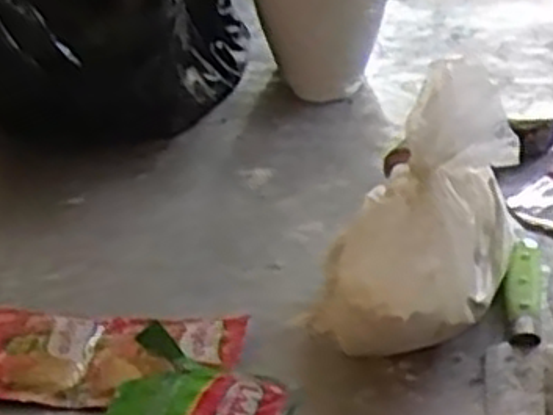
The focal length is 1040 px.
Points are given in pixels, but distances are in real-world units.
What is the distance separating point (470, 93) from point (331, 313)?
192 mm

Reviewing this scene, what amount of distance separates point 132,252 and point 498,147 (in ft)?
0.934

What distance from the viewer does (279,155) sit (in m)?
0.804

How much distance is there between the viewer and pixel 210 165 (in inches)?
30.82

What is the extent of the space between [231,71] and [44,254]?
0.325m

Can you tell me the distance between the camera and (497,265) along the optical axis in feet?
1.977

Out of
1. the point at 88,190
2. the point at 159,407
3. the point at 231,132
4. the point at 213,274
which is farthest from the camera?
the point at 231,132

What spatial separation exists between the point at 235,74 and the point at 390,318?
0.461 meters

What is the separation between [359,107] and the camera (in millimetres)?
895

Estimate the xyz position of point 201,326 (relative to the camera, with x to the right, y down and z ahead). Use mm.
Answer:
(-42, 67, 594)

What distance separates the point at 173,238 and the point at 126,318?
95 mm

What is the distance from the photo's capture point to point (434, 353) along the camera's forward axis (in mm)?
568

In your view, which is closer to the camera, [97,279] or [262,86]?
[97,279]

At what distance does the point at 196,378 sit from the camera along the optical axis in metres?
0.548

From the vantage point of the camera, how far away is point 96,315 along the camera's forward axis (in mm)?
628

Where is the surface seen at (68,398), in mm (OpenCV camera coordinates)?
(-108, 100, 553)

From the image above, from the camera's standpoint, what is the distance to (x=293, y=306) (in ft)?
2.023

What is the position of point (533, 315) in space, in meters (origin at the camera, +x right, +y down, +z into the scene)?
(0.147, 0.062, 0.585)

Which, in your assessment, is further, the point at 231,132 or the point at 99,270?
the point at 231,132

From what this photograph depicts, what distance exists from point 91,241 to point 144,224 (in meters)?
0.037

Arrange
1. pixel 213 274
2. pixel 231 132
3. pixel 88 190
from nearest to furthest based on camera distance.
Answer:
pixel 213 274 < pixel 88 190 < pixel 231 132

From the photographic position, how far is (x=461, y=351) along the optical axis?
572mm
